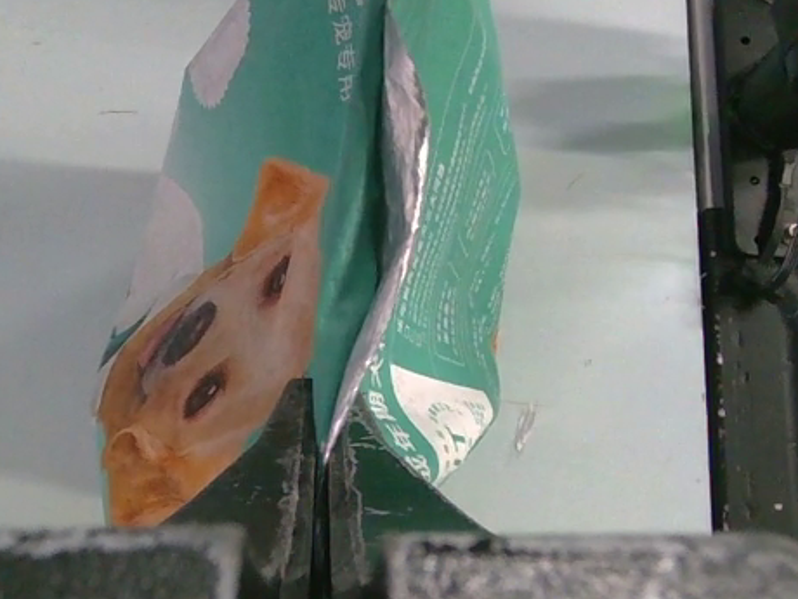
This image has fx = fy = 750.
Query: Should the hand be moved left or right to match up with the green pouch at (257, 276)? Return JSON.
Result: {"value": "left"}
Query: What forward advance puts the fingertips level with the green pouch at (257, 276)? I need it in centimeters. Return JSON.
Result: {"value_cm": 4.5}
